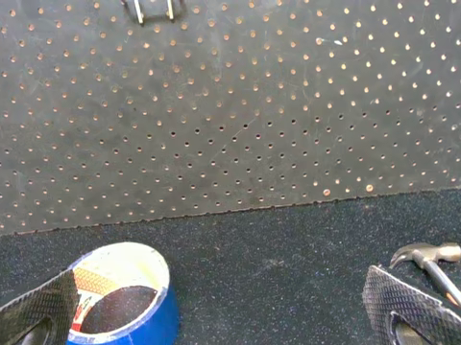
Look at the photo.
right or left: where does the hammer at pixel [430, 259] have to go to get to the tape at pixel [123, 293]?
left
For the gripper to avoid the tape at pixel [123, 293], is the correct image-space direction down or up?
up
